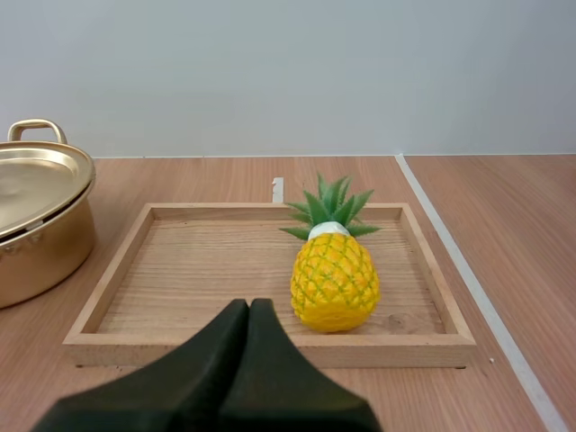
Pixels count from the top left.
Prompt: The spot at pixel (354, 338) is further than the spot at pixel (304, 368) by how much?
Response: 15.2 centimetres

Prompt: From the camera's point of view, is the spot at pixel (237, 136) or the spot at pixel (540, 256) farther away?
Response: the spot at pixel (237, 136)

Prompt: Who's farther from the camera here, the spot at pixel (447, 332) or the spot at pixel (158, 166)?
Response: the spot at pixel (158, 166)

